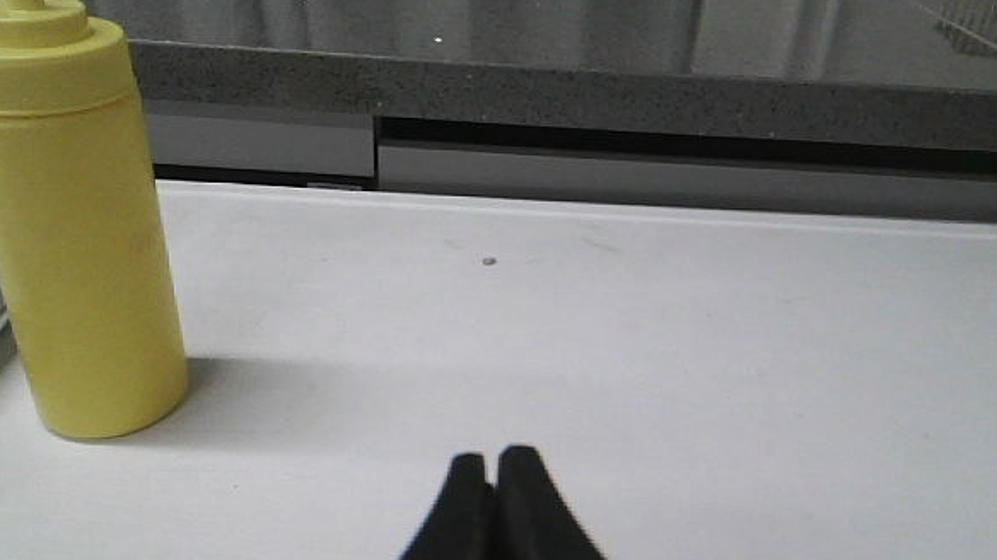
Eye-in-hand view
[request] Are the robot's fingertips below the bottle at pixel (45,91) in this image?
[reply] yes
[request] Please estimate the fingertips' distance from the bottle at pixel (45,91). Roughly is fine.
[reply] 246 millimetres
